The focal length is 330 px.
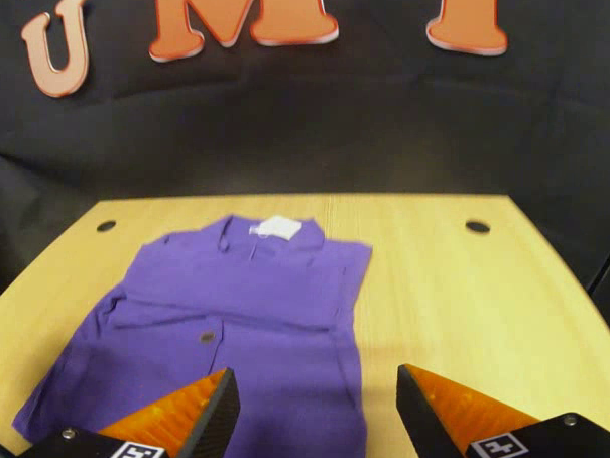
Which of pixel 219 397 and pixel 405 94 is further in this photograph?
pixel 405 94

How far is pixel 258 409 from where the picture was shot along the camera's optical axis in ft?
0.922

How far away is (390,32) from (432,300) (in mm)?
495

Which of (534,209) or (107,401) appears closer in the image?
(107,401)

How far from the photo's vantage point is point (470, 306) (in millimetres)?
412

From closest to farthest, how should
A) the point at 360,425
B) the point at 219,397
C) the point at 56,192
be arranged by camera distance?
the point at 219,397 < the point at 360,425 < the point at 56,192

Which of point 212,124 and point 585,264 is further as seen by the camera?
point 585,264

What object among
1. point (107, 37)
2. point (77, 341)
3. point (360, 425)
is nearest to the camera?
point (360, 425)

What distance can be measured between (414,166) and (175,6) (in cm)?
60.1

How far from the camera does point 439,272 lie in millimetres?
485

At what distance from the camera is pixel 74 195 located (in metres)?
0.772

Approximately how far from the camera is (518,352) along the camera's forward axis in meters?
0.322

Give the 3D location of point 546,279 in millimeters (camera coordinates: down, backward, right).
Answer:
(96, -438, 416)

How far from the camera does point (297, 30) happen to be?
1.470 feet

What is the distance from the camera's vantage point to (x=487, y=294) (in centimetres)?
42.9

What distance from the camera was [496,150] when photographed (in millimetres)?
590

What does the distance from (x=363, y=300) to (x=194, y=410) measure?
0.363m

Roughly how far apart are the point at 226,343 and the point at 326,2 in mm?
594

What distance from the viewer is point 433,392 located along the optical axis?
0.363 ft

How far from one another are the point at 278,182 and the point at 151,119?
1.075ft

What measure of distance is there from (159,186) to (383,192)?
542 mm

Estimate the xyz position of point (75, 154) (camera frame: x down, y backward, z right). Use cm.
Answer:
(-22.4, -67.0, -59.9)

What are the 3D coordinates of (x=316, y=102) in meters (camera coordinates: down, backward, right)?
(-0.267, -0.560, 0.020)
